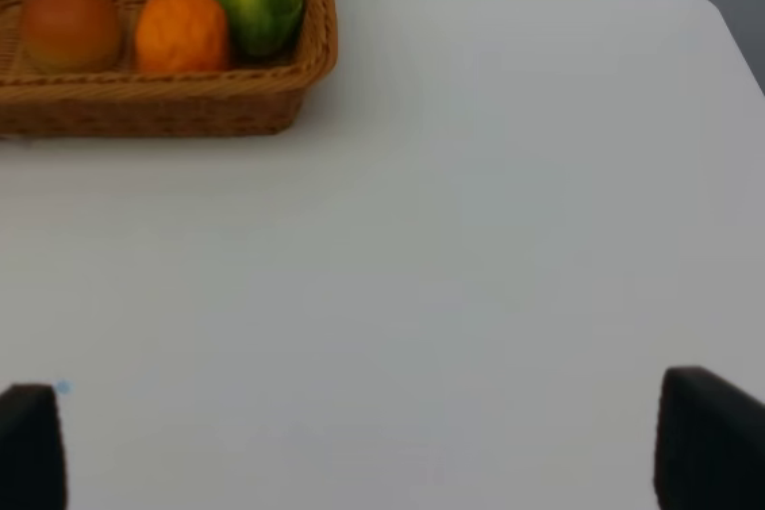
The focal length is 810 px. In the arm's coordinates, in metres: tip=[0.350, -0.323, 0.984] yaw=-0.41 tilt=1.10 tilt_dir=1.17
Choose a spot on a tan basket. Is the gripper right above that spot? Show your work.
Tan basket: pixel (104, 110)
Going straight down, the gripper lands: below the image
Gap right in the image: about -0.146 m
Gap up in the image: about 0.320 m
Image right, in the arm's axes = (cos(yaw), sin(yaw)) = (cos(-0.41), sin(-0.41)) = (0.917, -0.399)
Image up, in the arm's axes = (-sin(yaw), cos(yaw)) = (0.399, 0.917)
Move = gap right * image right + gap up * image up = -0.146 * (0.917, -0.399) + 0.320 * (0.399, 0.917) = (-0.006, 0.352) m
New position = tip + move = (0.350, -0.323) + (-0.006, 0.352) = (0.344, 0.029) m
Length of the move = sqrt((-0.006)^2 + 0.352^2) = 0.352 m
Lined up (within 0.02 m)? 0.352 >= 0.02, so no
